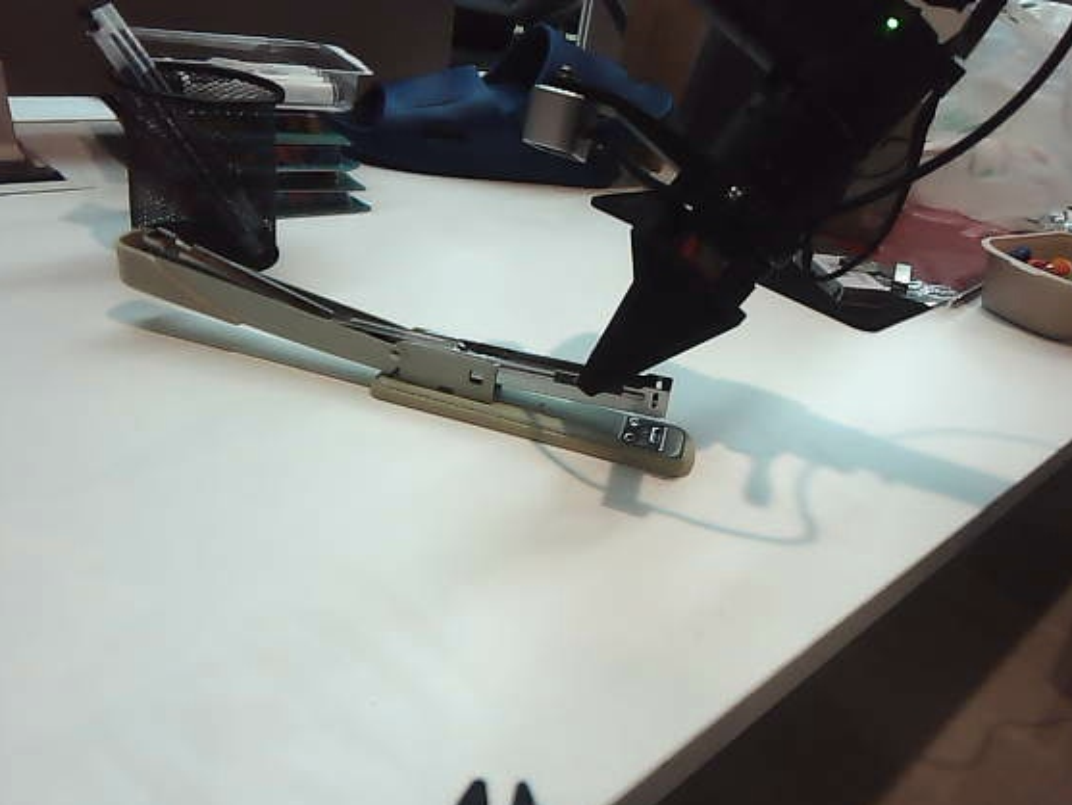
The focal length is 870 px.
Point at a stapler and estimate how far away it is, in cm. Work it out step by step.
Position in the image: (432, 366)
Edges: (120, 269), (691, 437)
Apparent size = sqrt((691 - 120)^2 + (437 - 269)^2) = 595 px
Real size ≈ 29.3 cm
Depth = focal length * real size / apparent size = 870 * 29.3 / 595 = 42.8 cm
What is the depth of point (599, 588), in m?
0.337
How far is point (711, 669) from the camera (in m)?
0.312
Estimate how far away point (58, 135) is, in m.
0.652
